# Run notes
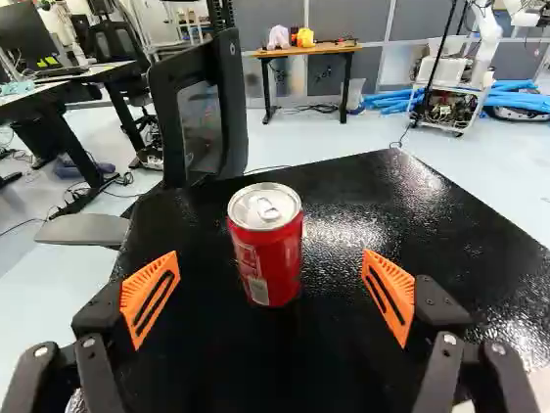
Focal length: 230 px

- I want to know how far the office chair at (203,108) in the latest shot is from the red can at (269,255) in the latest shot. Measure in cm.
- Looks like 42.7 cm.
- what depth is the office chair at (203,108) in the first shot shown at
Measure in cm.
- The depth is 49.0 cm.
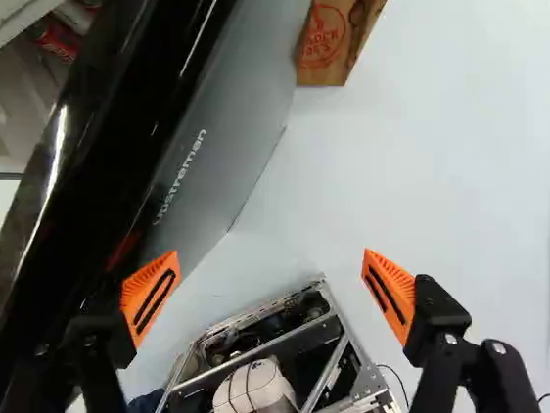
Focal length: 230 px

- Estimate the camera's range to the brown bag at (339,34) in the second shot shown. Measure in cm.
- Around 67.9 cm.
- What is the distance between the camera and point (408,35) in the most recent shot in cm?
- Its depth is about 84.8 cm.
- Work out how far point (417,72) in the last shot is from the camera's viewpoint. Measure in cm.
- I'd say 86.1 cm.
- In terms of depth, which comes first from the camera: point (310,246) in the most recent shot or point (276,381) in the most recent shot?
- I'd say point (276,381) in the most recent shot.
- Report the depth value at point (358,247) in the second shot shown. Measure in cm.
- Depth: 91.8 cm.
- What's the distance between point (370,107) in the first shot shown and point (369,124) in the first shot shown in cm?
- Looks like 42.4 cm.
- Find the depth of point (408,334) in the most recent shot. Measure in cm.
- Around 12.0 cm.
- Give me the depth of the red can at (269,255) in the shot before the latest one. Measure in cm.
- Approximately 17.3 cm.
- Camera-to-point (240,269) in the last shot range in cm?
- 90.8 cm, roughly.
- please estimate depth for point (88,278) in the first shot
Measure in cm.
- I'd estimate 119.3 cm.
